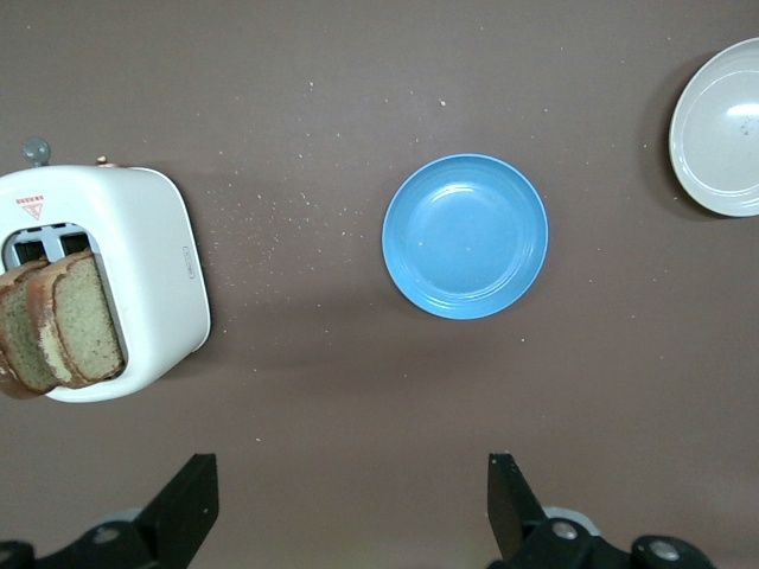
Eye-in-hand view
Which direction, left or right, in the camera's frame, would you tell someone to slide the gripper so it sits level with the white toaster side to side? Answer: left
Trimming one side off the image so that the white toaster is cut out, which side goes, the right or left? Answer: left
